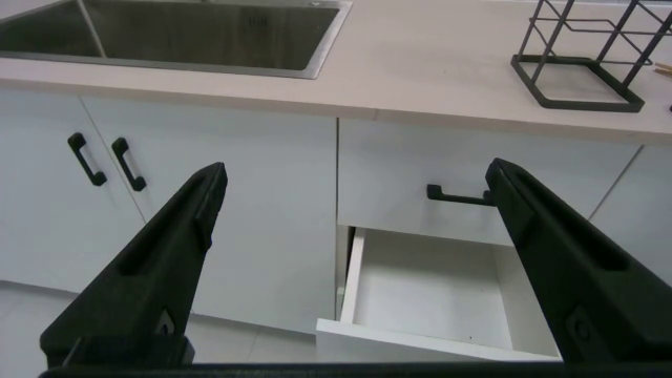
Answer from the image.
[INFO] the spot at (670, 55) depth value: 23 in
[INFO] shallower of the spot at (29, 334) and the spot at (624, 163): the spot at (624, 163)
[INFO] camera depth of the spot at (255, 146): 20 in
[INFO] straight-line distance the spot at (413, 332) to the spot at (67, 181): 27 in
[INFO] the spot at (29, 334) to the spot at (624, 163) straight line: 55 in
[INFO] depth at the spot at (459, 34): 25 in
[INFO] the spot at (67, 181) depth from viewpoint: 25 in
